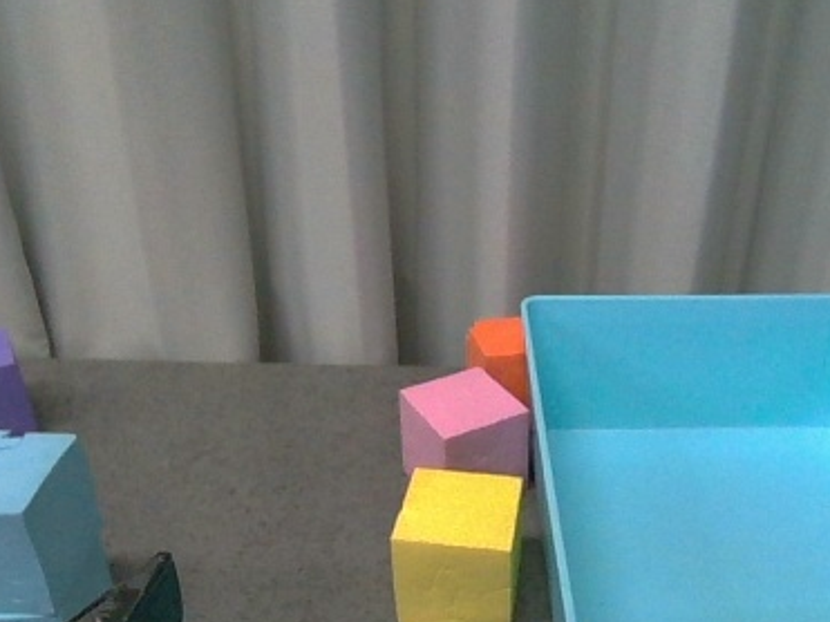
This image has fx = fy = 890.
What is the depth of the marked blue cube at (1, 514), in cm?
40.8
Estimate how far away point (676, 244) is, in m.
0.669
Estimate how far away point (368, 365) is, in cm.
71.8
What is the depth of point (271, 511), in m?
0.555
